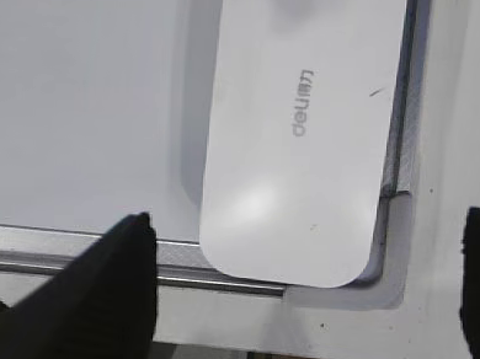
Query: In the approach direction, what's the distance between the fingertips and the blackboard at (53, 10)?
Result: 13.6 cm
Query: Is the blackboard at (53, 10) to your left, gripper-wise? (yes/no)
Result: yes
